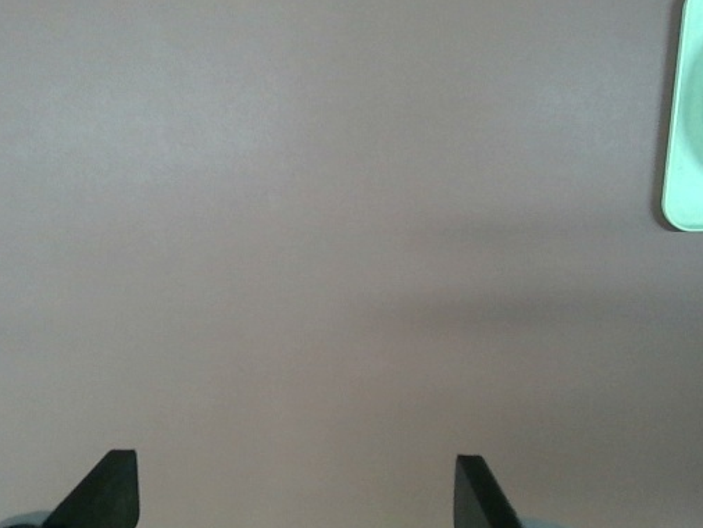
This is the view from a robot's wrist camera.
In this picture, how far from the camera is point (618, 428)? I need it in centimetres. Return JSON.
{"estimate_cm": 66.3}
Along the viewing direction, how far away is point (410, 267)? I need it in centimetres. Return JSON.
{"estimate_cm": 62.1}
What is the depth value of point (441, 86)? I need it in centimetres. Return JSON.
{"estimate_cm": 58.9}
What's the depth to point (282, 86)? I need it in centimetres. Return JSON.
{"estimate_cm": 58.3}
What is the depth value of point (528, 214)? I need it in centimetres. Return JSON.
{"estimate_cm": 61.5}
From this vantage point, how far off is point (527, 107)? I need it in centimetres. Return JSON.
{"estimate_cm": 59.6}
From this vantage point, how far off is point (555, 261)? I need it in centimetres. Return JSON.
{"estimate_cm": 62.5}
